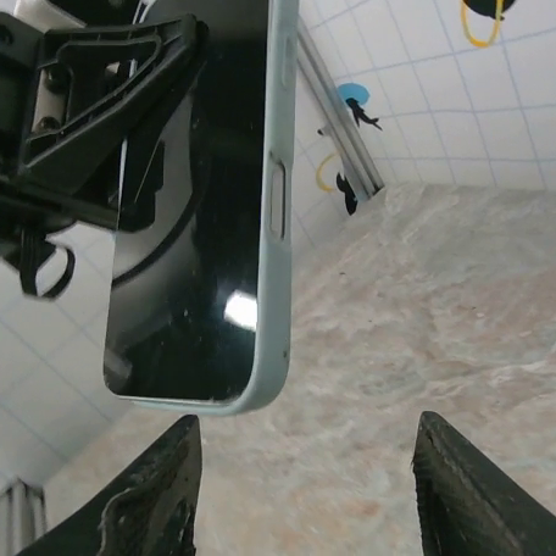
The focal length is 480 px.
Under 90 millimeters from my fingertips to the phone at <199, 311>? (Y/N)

Y

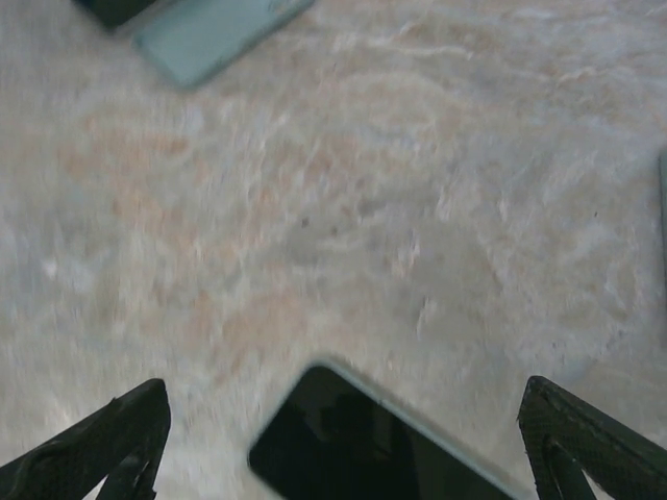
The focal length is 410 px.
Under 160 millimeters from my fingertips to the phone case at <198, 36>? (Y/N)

N

